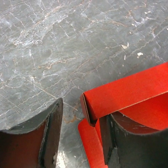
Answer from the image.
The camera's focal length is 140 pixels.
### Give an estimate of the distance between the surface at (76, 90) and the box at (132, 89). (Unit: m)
About 0.093 m.

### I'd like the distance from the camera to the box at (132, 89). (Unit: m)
About 0.112 m.

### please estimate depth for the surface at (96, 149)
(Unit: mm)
About 170 mm.

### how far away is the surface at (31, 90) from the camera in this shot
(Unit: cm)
About 19.2 cm.

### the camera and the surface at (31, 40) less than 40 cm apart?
Yes.

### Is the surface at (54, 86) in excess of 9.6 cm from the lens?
Yes.

